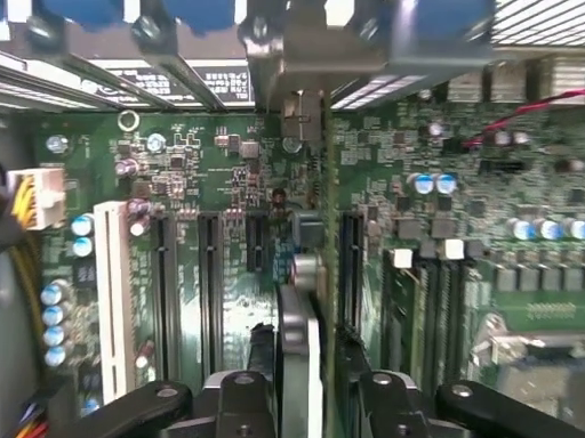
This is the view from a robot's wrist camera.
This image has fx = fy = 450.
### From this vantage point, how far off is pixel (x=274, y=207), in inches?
Its depth is about 7.7 inches.

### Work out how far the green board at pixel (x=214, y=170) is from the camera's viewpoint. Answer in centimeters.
The camera is 19.3 centimeters from the green board at pixel (x=214, y=170).

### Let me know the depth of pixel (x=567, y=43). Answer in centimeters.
I'd say 15.5 centimeters.

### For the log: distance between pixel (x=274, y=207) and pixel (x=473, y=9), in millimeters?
Just about 131 millimeters.

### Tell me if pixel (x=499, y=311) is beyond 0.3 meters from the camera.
no

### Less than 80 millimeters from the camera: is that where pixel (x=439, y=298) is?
no

